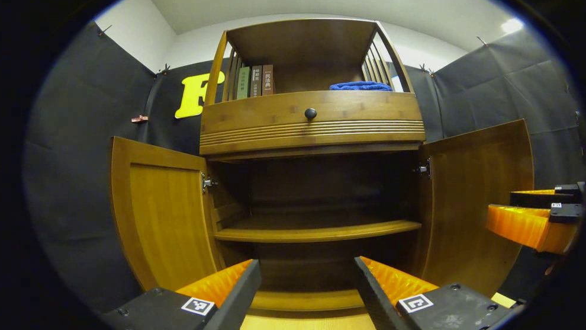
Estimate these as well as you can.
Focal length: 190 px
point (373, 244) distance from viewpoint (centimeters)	72.0
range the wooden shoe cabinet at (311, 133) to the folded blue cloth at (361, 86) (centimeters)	24.7
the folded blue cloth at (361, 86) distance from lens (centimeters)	47.3
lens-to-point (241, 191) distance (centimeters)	67.8
